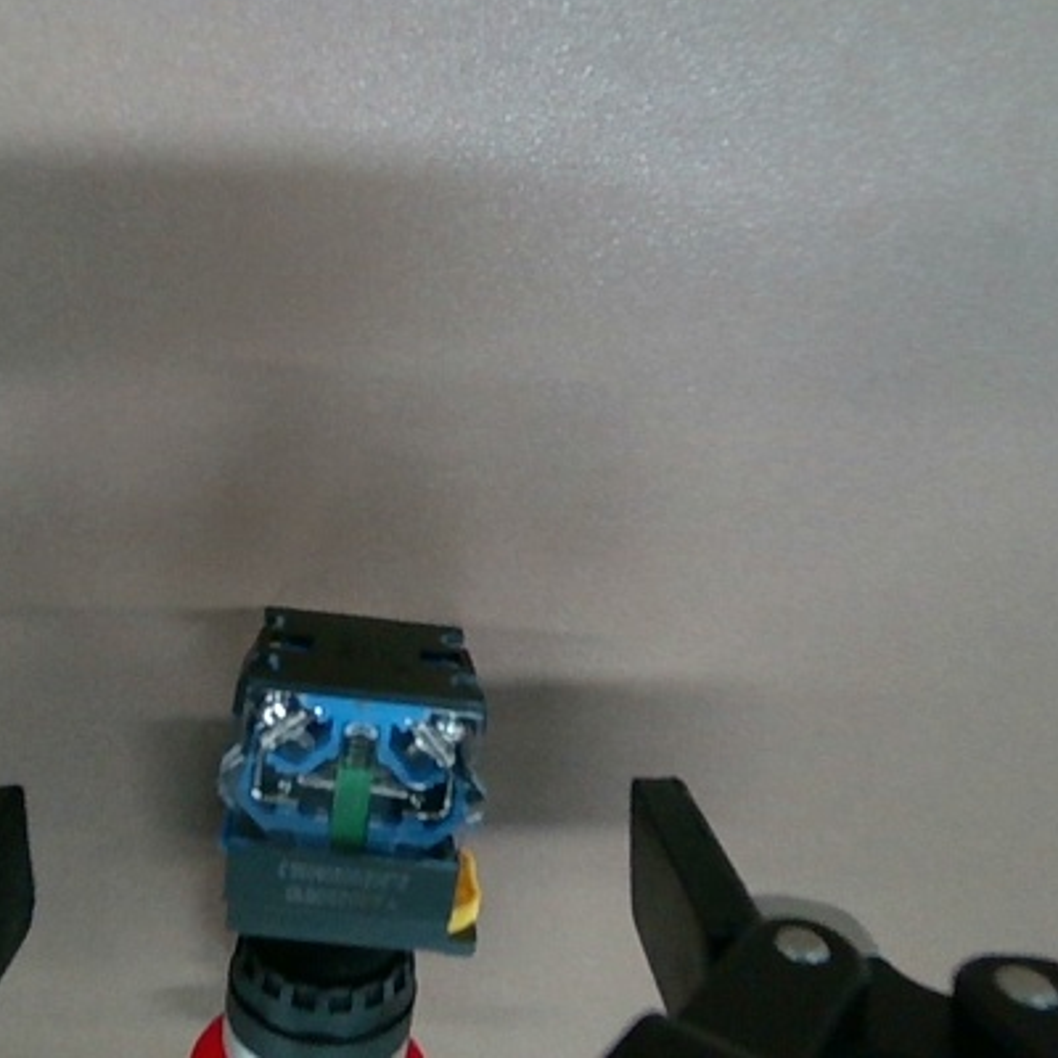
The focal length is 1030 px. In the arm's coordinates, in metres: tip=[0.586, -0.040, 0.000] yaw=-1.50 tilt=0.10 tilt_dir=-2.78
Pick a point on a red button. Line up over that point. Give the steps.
Red button: at (353, 781)
Spot straight below the gripper: (330, 799)
Error right in the image ~ 0.004 m
Error up in the image ~ 0.016 m
Image right, in the arm's axes = (cos(yaw), sin(yaw)) = (cos(-1.50), sin(-1.50)) = (0.071, -0.997)
Image up, in the arm's axes = (-sin(yaw), cos(yaw)) = (0.997, 0.071)
Move = error right * image right + error up * image up = 0.004 * (0.071, -0.997) + 0.016 * (0.997, 0.071) = (0.016, -0.003) m
Goal = tip + move = (0.586, -0.040) + (0.016, -0.003) = (0.602, -0.043) m
Distance to move = sqrt(0.016**2 + (-0.003)**2) = 0.016 m
Lined up before moving (within 0.02 m)? 0.016 < 0.02, so yes
